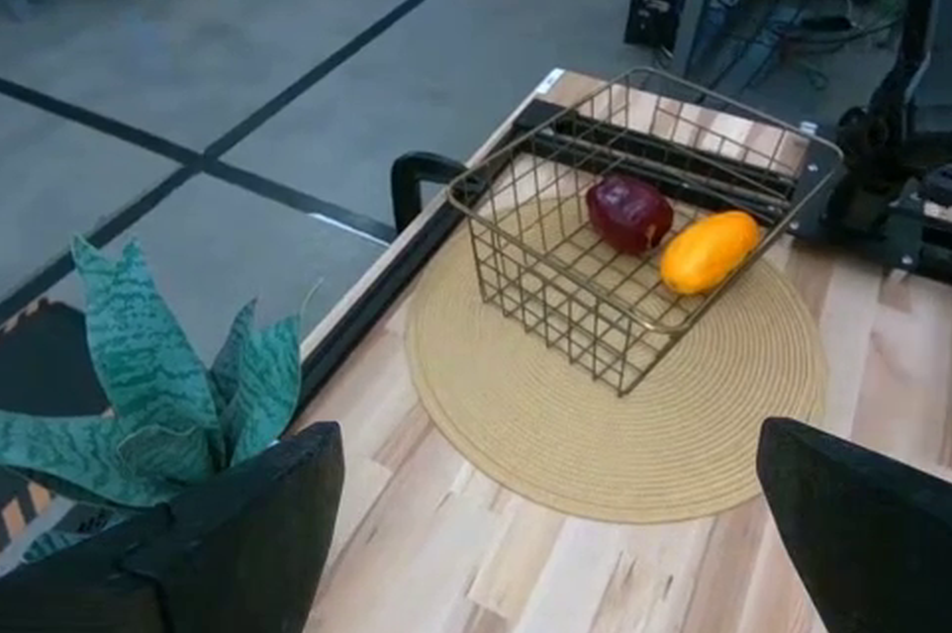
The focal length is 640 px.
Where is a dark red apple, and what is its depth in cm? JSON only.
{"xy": [630, 210], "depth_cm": 60.1}
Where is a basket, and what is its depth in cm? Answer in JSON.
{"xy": [656, 131], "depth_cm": 77.2}
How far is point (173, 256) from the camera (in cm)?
192.4
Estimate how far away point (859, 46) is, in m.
2.687
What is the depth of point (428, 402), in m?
0.532
